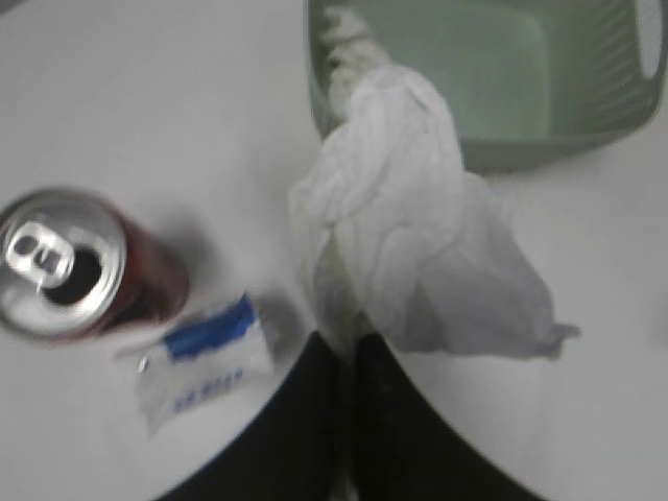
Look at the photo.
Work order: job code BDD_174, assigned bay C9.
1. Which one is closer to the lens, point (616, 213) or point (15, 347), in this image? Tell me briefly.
The closer one is point (15, 347).
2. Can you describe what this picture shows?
A dark gripper is over a pale surface with a crumpled white tissue or cloth in front of it, next to an opened drink can, a small white and blue item, and a greenish basket.
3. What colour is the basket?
The basket is a muted grey-green.
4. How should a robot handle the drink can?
Keep it upright and grip gently.
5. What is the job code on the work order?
The job code is BDD_174.
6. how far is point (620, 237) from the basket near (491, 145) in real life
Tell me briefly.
Around 6.3in.
